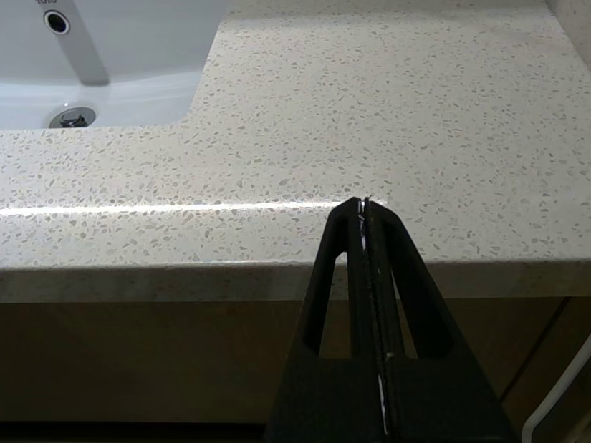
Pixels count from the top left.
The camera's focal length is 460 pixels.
Which has the lower depth value, the spot at (347, 42) or the spot at (38, 166)? -> The spot at (38, 166)
Which has the lower depth value, the spot at (281, 10) or the spot at (467, 289)? -> The spot at (467, 289)
Which has the lower depth value, the spot at (31, 21) or the spot at (181, 188)? -> The spot at (181, 188)
distance camera the spot at (57, 197) -> ~23.0 centimeters
Tell me how far it is between the spot at (38, 166) and the spot at (31, 21). -> ~26.0 centimeters
Measure the spot at (57, 197) to the spot at (281, 10), straight line. -> ~20.2 centimeters
